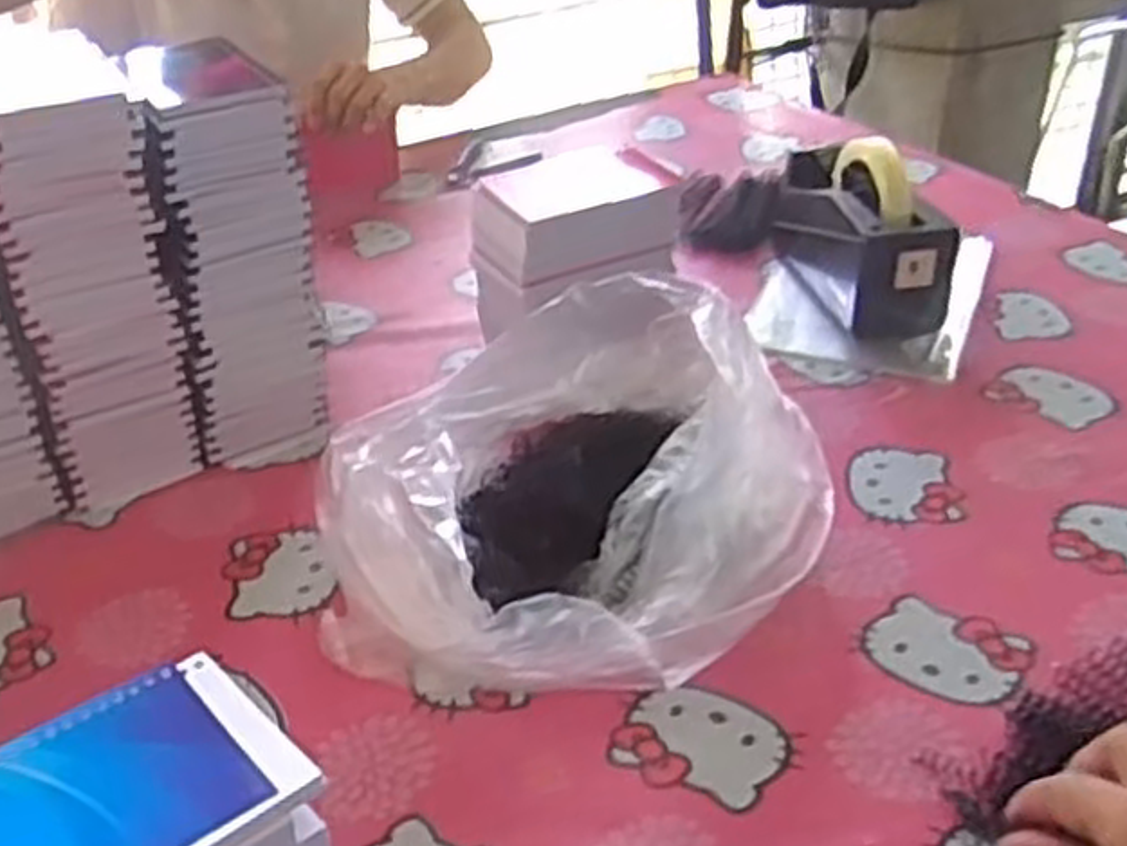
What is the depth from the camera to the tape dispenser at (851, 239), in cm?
99.6
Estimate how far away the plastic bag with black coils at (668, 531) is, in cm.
71.9
